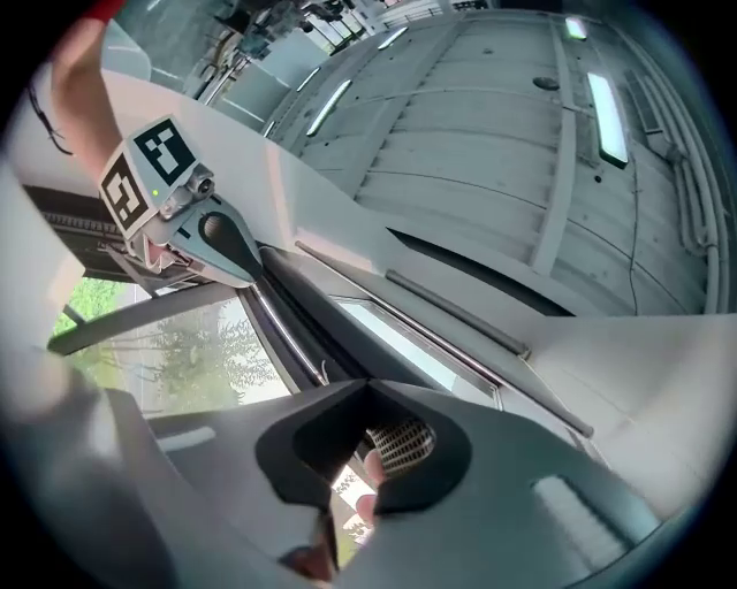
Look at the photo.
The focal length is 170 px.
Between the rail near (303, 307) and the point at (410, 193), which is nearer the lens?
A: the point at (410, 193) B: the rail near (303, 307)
B
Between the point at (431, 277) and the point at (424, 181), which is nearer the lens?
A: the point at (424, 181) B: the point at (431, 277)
B
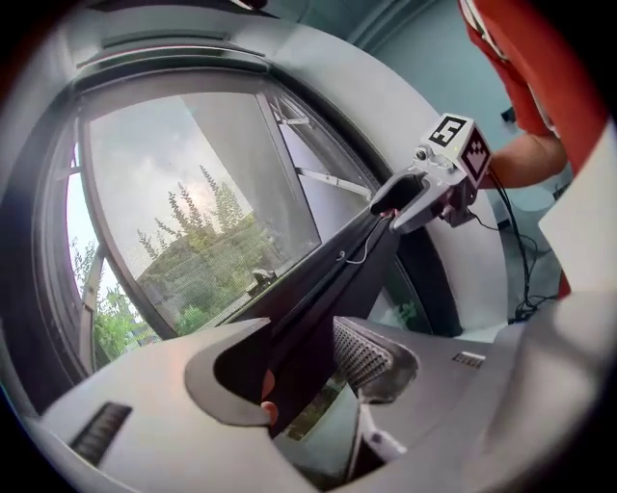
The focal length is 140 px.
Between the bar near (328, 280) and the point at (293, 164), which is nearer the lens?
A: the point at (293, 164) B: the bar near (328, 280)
B
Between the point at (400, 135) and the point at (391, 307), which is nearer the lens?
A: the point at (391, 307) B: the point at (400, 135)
B
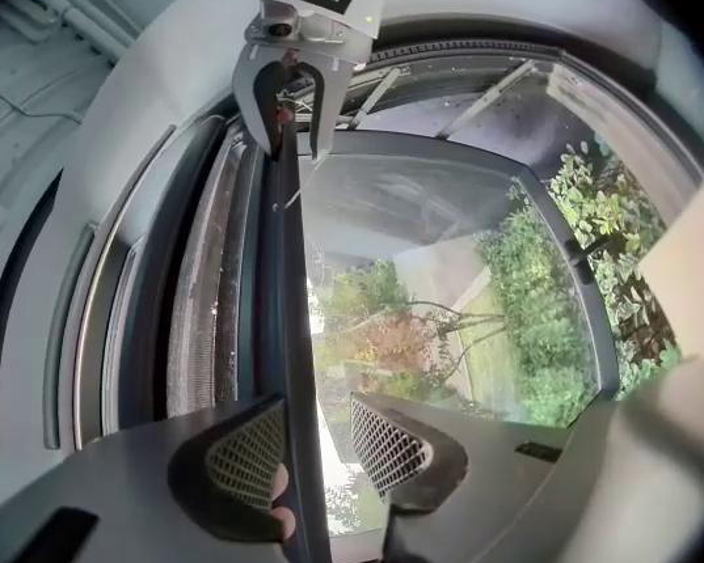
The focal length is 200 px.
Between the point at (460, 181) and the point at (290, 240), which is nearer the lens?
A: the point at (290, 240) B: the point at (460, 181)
A
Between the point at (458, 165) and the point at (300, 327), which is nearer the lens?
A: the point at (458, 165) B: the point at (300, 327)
B
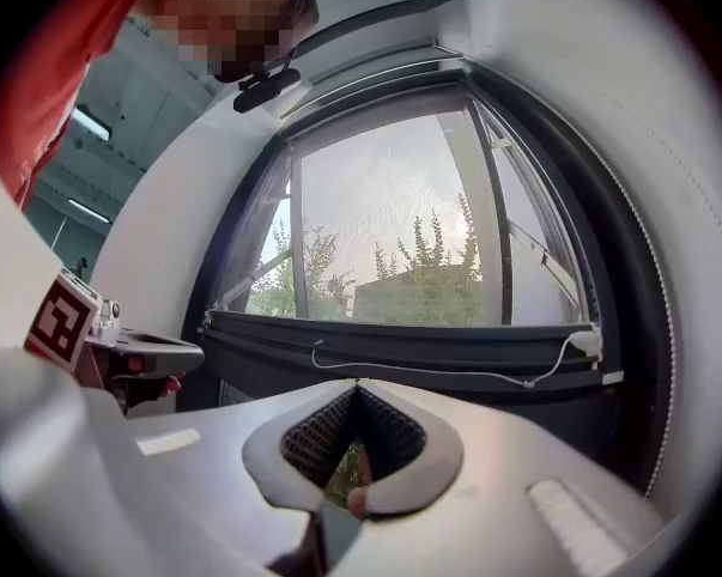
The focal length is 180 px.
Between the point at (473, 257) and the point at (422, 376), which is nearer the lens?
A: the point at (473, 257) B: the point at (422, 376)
B
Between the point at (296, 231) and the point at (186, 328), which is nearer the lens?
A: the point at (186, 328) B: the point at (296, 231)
A
